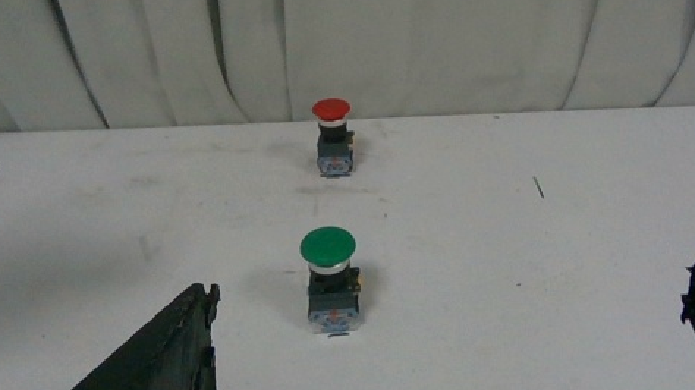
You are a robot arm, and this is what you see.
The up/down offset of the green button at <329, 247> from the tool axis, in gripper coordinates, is 0.186 m down.
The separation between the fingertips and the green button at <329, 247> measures 0.306 m.
